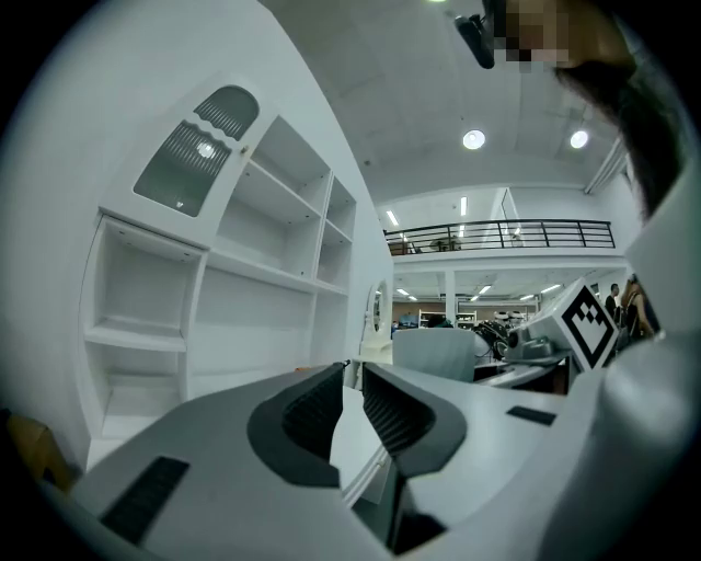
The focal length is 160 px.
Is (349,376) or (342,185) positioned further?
(349,376)

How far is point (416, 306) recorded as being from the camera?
5.768 meters

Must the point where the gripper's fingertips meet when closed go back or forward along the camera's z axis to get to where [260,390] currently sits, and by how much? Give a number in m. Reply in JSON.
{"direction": "back", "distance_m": 0.044}

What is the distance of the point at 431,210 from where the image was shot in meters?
5.175

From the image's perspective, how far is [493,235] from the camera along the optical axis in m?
3.340

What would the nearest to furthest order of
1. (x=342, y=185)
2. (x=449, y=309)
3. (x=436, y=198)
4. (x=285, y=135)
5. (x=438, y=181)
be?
(x=285, y=135) < (x=342, y=185) < (x=449, y=309) < (x=438, y=181) < (x=436, y=198)

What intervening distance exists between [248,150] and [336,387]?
651 mm

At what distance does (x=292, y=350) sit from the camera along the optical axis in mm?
850

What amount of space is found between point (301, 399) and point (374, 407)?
0.158ft

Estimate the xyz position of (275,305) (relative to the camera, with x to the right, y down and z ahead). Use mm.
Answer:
(-378, 121, 780)

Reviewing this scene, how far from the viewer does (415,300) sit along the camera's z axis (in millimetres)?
5773

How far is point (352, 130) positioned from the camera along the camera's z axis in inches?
130.27

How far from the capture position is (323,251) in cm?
104.8

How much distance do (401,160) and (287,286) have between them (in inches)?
198.80

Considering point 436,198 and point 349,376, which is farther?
point 436,198

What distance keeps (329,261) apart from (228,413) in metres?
0.981

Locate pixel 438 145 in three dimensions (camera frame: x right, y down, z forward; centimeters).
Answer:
(226.5, -352.7, 327.2)

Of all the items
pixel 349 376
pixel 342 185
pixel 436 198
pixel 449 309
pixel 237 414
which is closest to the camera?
pixel 237 414

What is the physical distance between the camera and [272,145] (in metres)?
0.621

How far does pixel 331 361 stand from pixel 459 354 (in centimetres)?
88.3

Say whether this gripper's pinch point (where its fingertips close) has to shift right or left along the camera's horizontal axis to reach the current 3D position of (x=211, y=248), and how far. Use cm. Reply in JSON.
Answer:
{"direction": "left", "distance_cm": 36.1}

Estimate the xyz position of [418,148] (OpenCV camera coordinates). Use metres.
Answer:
(1.805, -3.540, 3.531)

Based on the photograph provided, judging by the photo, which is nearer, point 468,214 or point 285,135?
point 285,135

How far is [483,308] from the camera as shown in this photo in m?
5.134

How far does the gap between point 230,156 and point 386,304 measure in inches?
83.76

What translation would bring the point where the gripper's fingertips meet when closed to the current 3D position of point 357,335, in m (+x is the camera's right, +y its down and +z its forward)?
(0.053, 0.460, 1.392)

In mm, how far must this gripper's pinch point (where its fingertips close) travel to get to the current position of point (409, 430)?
57
